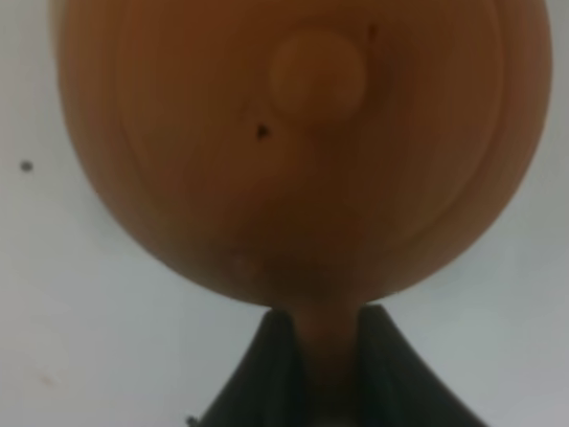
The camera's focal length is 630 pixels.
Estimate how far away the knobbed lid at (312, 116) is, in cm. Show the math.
Actual size ~ 12.4 cm
Opposite edges: (66, 116), (544, 116)
Size in pixels = 544 - 66 = 478 px
Distance = focal length * actual size / size in pixels = 630 * 12.4 / 478 = 16.3 cm
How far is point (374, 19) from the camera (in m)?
0.153
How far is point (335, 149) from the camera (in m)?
0.158
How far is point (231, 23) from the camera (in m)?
0.150
